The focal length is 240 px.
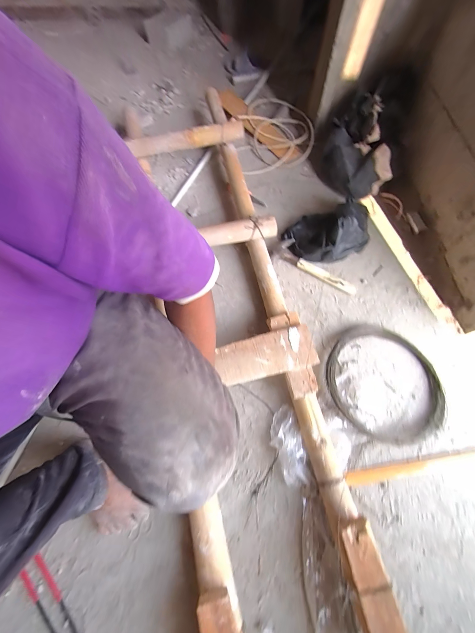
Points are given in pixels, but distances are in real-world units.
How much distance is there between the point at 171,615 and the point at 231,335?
582mm

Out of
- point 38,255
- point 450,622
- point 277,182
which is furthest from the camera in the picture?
point 277,182

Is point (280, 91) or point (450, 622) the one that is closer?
point (450, 622)

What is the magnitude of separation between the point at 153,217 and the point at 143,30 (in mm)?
1750

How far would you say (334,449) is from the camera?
536 millimetres

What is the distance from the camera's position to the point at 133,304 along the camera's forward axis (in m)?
0.361

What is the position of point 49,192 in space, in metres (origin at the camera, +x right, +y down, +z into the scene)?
(-0.105, -0.069, 0.136)

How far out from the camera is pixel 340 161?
2.623 ft

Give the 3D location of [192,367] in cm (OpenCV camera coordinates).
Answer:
(-6.0, 6.7, 32.3)

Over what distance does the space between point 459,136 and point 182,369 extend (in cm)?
91.0

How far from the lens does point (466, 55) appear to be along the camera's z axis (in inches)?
22.47

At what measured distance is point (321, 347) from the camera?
68.2 centimetres

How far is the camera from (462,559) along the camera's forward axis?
487 millimetres

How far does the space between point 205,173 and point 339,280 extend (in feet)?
2.087

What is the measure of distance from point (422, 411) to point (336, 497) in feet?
0.975

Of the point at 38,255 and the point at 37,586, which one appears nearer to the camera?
the point at 38,255

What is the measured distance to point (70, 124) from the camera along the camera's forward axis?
13.1 cm

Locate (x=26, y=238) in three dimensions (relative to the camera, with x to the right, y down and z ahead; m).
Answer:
(-0.121, -0.045, 0.140)

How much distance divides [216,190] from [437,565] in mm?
1161

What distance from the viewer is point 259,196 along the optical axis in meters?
0.874

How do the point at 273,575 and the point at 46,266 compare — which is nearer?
the point at 46,266

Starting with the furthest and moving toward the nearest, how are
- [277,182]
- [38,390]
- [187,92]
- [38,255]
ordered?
[187,92] → [277,182] → [38,390] → [38,255]

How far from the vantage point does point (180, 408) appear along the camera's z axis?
268 mm
